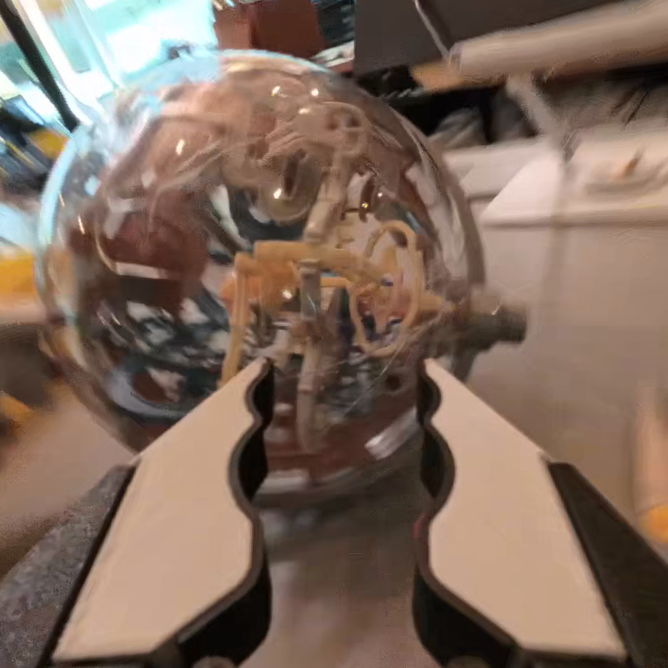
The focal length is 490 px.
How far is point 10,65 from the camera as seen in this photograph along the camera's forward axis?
5031mm

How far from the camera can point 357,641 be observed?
18.7 cm

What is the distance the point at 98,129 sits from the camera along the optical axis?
0.191 metres

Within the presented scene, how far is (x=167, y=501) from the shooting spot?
0.270 ft

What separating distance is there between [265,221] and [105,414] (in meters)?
0.096

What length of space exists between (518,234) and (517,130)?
116.16 inches

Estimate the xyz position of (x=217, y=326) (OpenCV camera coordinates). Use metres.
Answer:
(-0.040, 0.000, 0.176)

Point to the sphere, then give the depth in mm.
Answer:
(212, 220), 175 mm

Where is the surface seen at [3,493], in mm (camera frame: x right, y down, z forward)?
(-257, 129, 376)

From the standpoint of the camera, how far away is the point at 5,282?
62.6 centimetres

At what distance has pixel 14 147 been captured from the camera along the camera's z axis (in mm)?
3459

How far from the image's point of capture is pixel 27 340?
0.288 metres

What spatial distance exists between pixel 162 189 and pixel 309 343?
71mm

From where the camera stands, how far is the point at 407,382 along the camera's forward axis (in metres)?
0.181
